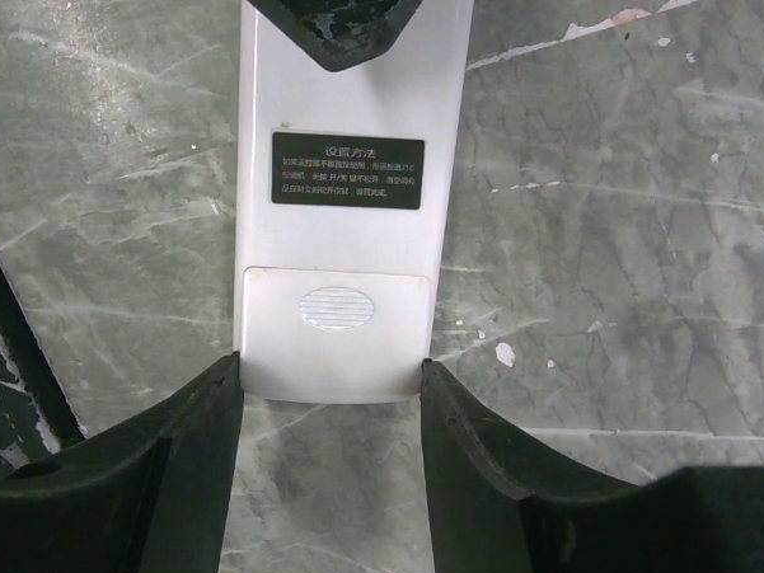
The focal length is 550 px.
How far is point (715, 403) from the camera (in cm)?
18.1
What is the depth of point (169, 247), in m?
0.16
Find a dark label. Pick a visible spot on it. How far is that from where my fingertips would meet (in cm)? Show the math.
Where the fingertips would meet: at (331, 371), depth ≈ 14.9 cm
Dark label: at (333, 170), depth ≈ 13.4 cm
Forward = object depth - fingertip depth = 13.4 - 14.9 = -1.5 cm
Right of the fingertips ≈ 0.1 cm
Down from the fingertips ≈ -5.1 cm
Straight-line distance = √(forward² + right² + down²) = √((-1.5)² + 0.1² + (-5.1)²) = 5.3 cm
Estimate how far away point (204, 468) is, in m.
0.10
